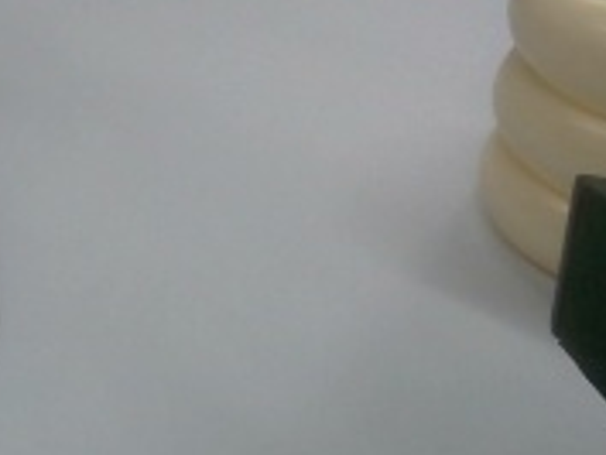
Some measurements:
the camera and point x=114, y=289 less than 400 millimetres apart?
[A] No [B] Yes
[B] Yes
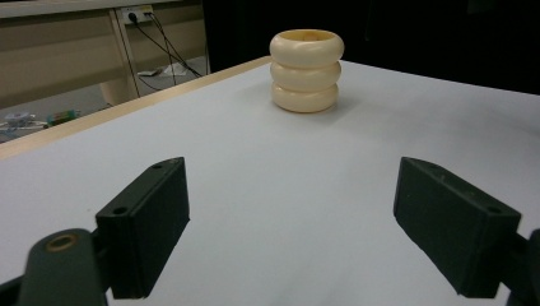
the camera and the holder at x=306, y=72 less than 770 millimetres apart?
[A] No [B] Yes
[B] Yes
